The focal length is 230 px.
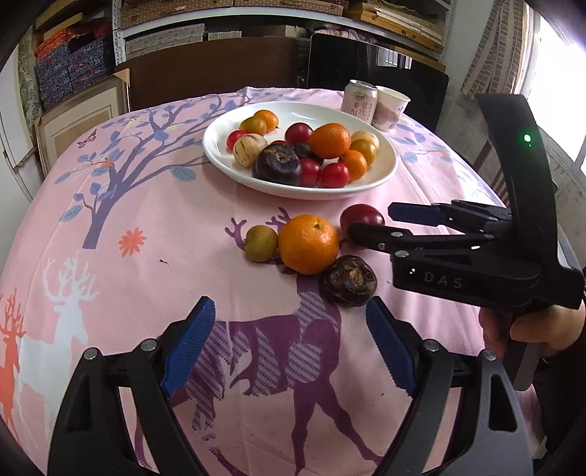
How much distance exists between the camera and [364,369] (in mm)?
137

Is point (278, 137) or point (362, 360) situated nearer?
point (362, 360)

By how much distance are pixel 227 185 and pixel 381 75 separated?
46.30 inches

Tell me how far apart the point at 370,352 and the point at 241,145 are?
0.753 feet

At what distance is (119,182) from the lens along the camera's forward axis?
231 millimetres

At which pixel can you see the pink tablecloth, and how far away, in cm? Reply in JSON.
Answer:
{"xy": [147, 190], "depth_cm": 22.4}

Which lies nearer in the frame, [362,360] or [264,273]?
[362,360]

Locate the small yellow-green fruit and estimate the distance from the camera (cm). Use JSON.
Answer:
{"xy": [261, 244], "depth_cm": 17.0}

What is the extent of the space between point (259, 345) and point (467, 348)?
187mm

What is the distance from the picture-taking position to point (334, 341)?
0.150 m

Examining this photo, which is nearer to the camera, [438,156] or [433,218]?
[433,218]

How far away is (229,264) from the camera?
0.591 ft

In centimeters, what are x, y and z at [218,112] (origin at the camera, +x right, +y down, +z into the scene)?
(-13.9, -24.8, 36.8)

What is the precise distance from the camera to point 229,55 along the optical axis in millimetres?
738

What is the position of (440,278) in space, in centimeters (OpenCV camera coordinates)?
(7.5, 1.8, 9.3)

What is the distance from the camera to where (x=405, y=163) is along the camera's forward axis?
314mm

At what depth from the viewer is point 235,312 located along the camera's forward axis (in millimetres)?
157

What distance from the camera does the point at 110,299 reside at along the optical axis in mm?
144

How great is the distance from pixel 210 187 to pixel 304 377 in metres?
0.207
